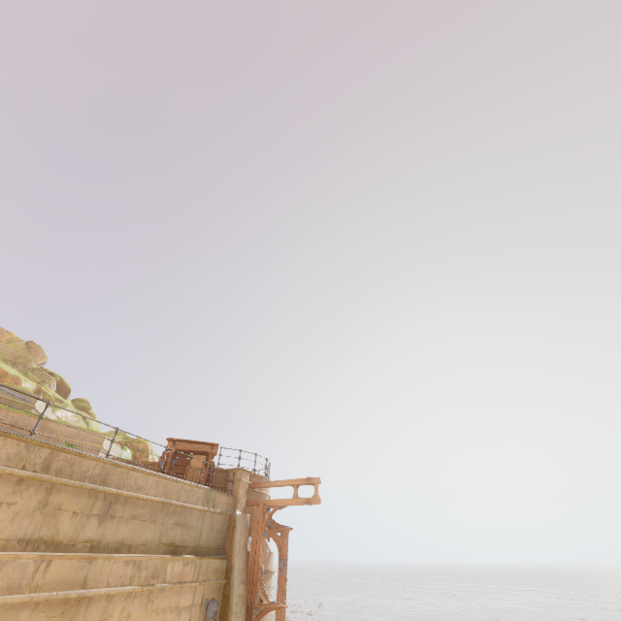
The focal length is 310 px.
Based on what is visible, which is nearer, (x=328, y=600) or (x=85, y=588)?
(x=85, y=588)

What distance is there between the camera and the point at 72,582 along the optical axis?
7246 mm

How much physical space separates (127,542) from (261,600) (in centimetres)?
657

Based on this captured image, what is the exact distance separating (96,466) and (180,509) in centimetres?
378

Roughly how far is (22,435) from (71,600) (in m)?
3.96

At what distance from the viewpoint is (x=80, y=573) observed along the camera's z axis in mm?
7426

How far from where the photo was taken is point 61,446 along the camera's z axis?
7859 mm

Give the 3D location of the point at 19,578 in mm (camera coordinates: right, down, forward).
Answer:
(-6007, 5546, 6418)

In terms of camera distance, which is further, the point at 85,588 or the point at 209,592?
the point at 209,592

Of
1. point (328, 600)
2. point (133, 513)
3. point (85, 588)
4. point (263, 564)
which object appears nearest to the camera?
point (85, 588)

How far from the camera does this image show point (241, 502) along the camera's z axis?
13.7 metres

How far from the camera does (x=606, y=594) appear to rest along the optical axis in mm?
75625

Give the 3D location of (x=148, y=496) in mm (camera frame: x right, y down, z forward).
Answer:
(-5032, 5788, 9672)

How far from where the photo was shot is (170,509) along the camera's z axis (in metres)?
10.4

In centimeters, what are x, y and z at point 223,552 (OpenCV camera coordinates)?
(-343, 958, 1228)

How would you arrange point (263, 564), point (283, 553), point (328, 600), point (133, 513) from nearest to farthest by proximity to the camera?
1. point (133, 513)
2. point (263, 564)
3. point (283, 553)
4. point (328, 600)

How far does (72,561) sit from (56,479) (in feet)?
6.30

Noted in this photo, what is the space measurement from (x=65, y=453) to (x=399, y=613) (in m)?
59.2

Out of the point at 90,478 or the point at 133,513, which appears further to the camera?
the point at 133,513

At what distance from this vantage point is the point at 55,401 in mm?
22172

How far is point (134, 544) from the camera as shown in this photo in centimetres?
902

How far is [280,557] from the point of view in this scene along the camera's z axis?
52.3ft

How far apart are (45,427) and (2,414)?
1564mm
